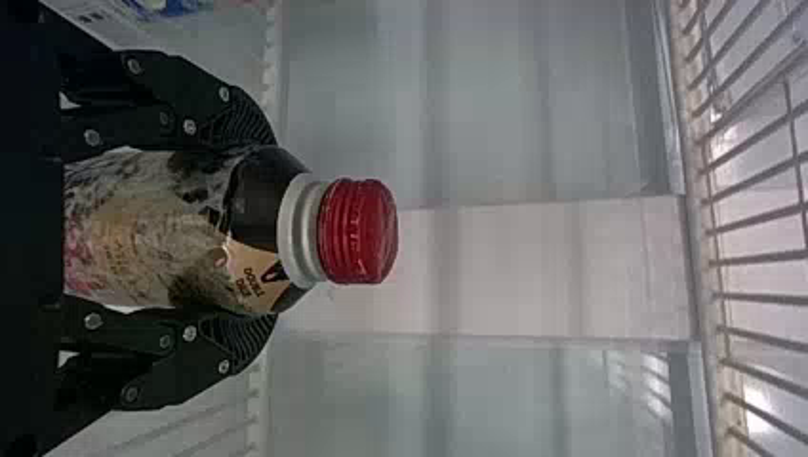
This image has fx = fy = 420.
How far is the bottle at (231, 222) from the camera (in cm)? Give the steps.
Real size ~ 5.5 cm
Opposite edges: (231, 151), (231, 309)
Size in pixels = 309 - 151 = 158 px
Distance from the camera = focal length * real size / size in pixels = 420 * 5.5 / 158 = 14.6 cm
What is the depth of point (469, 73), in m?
0.302
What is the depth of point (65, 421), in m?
0.090
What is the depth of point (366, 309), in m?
0.283
